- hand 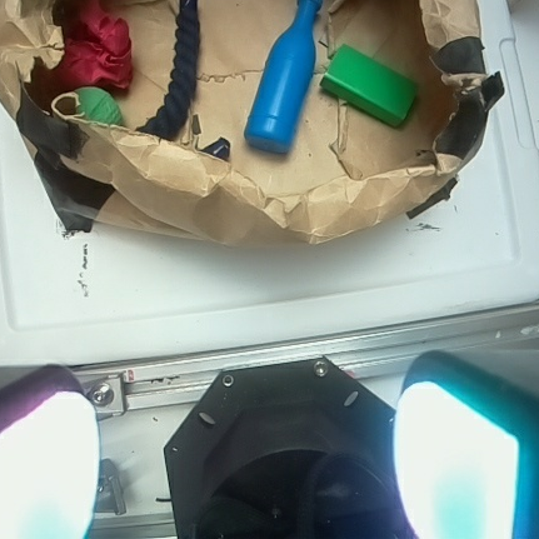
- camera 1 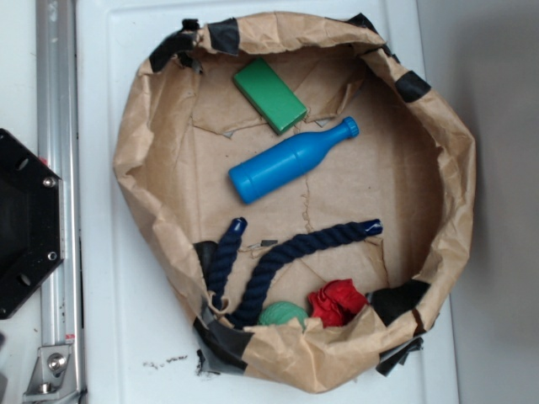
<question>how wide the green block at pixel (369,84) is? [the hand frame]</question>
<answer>Close to 0.033 m.</answer>
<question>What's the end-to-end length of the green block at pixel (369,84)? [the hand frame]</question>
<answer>Around 0.062 m, longest side.</answer>
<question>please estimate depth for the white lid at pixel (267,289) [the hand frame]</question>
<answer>Somewhere near 0.279 m.</answer>
